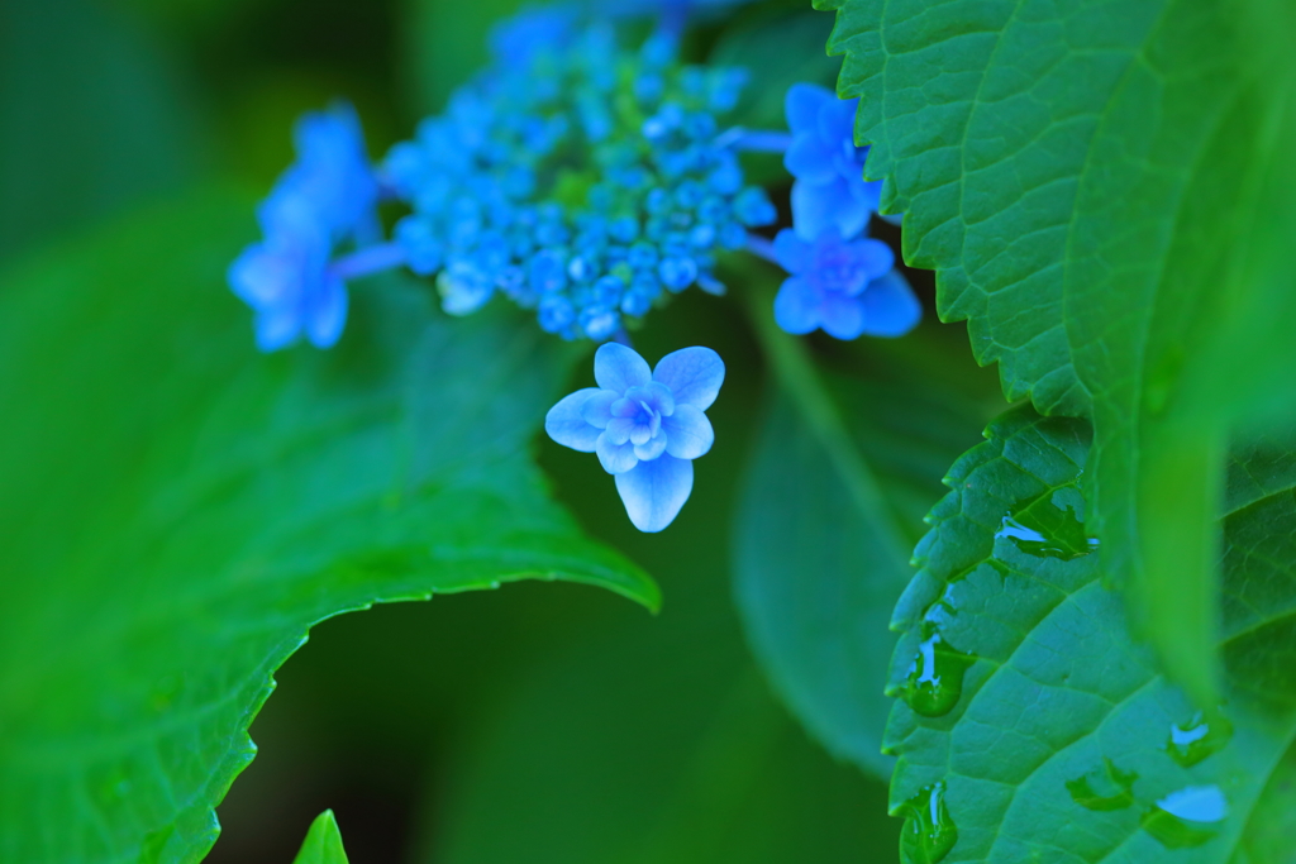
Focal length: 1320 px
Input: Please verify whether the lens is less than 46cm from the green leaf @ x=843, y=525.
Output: yes
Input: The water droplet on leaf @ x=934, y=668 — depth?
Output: 15.6cm
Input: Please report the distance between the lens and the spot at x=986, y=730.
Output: 15.6cm
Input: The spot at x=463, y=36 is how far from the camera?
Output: 25.7cm
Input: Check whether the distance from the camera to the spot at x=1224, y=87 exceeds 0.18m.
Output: no
